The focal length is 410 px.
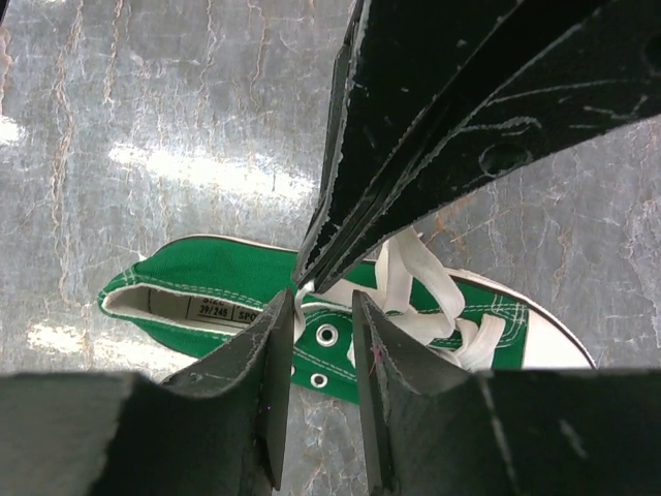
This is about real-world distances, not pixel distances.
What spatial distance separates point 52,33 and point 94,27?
0.026 m

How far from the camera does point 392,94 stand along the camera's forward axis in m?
0.072

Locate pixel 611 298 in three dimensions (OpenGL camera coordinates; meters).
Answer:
(0.185, -0.032, -0.260)

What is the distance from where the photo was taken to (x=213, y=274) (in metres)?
0.194

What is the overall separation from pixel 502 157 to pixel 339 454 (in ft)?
0.689

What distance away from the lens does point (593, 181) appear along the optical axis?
270mm

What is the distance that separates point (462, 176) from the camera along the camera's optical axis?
0.085 m

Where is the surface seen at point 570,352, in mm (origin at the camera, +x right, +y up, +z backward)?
(131, -56, -216)

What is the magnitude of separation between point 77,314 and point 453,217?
9.23 inches

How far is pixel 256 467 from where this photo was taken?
77mm

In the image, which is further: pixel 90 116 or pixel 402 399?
pixel 90 116

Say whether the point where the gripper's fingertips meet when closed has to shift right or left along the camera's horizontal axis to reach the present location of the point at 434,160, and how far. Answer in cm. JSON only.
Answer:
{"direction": "right", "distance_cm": 2.4}

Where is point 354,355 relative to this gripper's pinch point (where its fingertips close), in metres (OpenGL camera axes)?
(0.012, -0.023, -0.015)

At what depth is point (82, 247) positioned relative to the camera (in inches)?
9.33

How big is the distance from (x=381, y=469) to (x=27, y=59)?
305mm

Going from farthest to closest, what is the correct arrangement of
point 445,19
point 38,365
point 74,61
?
point 74,61, point 38,365, point 445,19

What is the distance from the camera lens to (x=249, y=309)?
0.194 metres

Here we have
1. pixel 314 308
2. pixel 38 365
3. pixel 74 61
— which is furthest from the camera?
pixel 74 61

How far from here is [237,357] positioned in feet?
0.291

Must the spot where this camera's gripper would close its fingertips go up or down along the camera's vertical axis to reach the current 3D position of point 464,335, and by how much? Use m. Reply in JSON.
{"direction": "down", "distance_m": 0.021}

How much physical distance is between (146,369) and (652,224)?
337mm

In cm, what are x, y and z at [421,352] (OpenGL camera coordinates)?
(2.1, -2.3, -9.1)

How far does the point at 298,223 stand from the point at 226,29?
13.7 cm

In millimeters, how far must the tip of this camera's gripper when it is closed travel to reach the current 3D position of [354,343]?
24

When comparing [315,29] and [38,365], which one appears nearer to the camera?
[38,365]

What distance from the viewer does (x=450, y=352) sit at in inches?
7.60

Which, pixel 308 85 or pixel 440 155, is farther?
pixel 308 85
